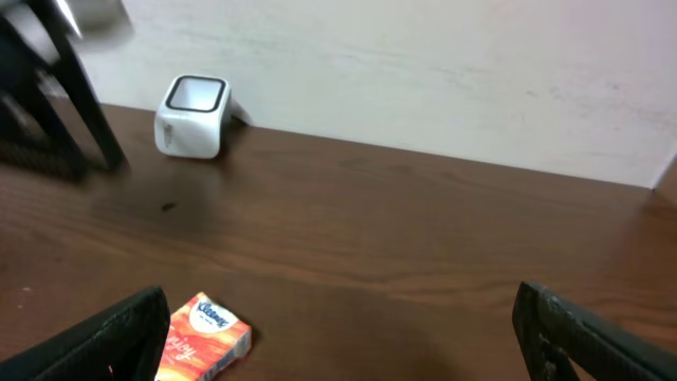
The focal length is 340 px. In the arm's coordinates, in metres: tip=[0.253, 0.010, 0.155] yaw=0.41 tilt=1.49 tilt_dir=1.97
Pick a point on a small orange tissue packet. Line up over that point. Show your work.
Small orange tissue packet: pixel (207, 342)
Spot straight below the gripper: below the picture
Gap right in the picture ≈ -0.070 m
Gap up in the picture ≈ 0.077 m
Picture right, in the arm's axes = (cos(yaw), sin(yaw)) = (cos(0.41), sin(0.41)) = (0.917, 0.399)
Picture up, in the arm's axes = (-sin(yaw), cos(yaw)) = (-0.399, 0.917)
Move = gap right * picture right + gap up * picture up = -0.070 * (0.917, 0.399) + 0.077 * (-0.399, 0.917) = (-0.095, 0.043) m
Target = tip + move = (0.253, 0.010) + (-0.095, 0.043) = (0.158, 0.053) m
Distance to move = sqrt((-0.095)^2 + 0.043^2) = 0.104 m
Lined up to begin with (within 0.02 m)? 0.104 >= 0.02, so no
